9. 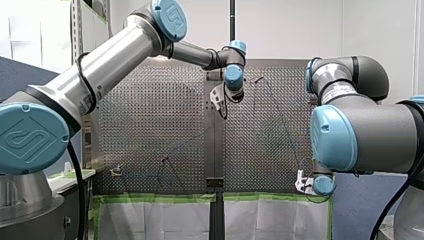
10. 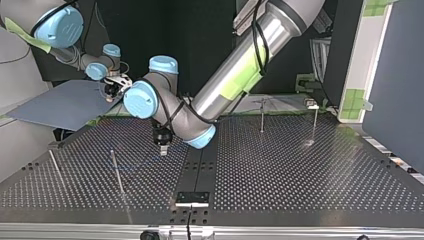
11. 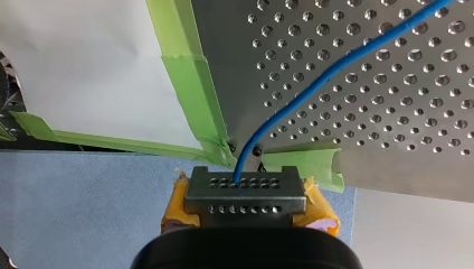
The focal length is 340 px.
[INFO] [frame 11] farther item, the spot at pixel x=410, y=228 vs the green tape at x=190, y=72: spot at pixel x=410, y=228
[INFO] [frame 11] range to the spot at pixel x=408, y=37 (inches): 8.7
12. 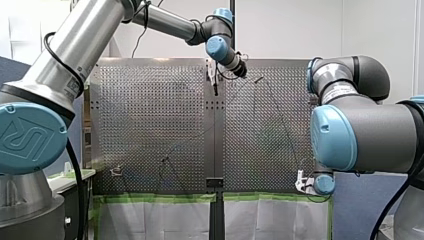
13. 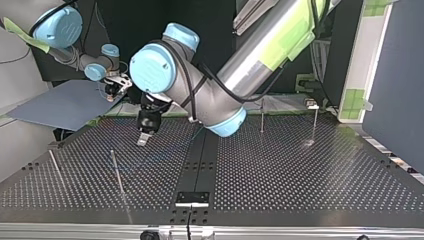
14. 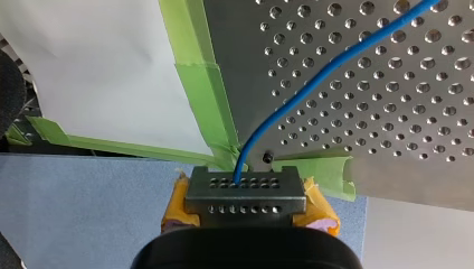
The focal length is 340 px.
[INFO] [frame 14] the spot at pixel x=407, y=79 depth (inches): 9.5
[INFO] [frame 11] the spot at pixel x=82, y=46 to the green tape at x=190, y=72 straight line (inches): 4.6
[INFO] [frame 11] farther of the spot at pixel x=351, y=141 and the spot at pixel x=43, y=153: spot at pixel x=43, y=153
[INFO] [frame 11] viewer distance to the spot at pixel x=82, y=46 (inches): 13.1
